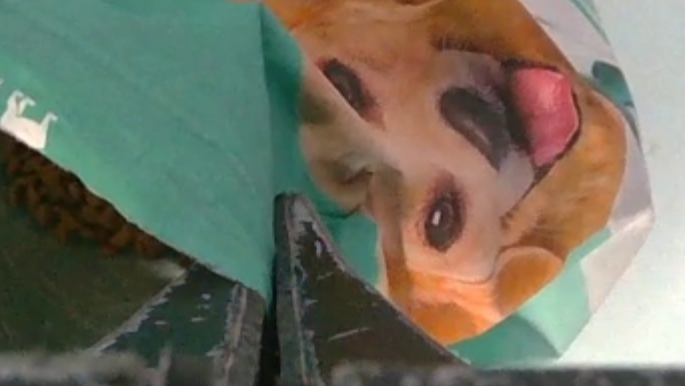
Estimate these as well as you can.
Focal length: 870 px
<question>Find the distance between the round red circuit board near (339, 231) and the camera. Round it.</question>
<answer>The camera can't see the round red circuit board from here.</answer>
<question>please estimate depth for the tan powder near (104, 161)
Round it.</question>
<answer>I don't see any tan powder in this image.</answer>
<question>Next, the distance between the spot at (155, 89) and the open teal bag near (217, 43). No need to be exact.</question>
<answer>about 17 mm</answer>
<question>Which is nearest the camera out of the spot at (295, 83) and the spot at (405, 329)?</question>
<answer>the spot at (405, 329)</answer>
